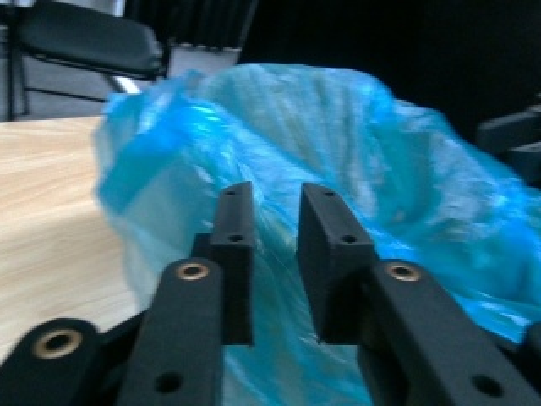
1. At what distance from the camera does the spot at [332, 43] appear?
about 1417 mm
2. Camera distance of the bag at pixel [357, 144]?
about 231 mm
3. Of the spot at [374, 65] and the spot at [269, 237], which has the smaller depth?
the spot at [269, 237]
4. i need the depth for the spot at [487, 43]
about 1127 mm
